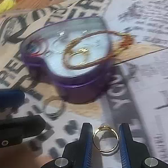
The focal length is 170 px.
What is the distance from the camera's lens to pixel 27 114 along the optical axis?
156mm

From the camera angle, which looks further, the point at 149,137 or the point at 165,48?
the point at 165,48

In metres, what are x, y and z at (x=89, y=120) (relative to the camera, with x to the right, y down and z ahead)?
(0.004, 0.030, 0.143)

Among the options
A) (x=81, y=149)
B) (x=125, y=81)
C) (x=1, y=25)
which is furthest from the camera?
(x=1, y=25)

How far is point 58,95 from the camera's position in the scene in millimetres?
166

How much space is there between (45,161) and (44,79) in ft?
0.277

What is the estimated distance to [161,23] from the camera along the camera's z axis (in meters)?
0.208

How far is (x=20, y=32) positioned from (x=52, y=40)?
3.57 inches

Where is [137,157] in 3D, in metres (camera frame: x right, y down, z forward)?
(0.027, 0.038, 0.080)

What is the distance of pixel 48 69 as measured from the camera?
14.9cm

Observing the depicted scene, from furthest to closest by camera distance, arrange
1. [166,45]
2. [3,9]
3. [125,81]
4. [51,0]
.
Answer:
[3,9]
[51,0]
[166,45]
[125,81]

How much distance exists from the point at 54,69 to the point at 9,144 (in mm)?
75

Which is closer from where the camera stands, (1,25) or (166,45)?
(166,45)

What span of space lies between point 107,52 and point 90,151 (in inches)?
3.46

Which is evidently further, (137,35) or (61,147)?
(137,35)

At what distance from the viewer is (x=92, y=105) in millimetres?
152

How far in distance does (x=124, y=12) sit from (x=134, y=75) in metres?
0.120

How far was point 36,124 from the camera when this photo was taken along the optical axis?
124 mm

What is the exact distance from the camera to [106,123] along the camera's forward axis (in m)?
0.137

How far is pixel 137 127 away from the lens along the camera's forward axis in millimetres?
130

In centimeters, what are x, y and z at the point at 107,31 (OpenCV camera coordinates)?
(2.3, -5.3, 17.0)

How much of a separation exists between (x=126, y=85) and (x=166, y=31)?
0.103 meters

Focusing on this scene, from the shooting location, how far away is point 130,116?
0.138m
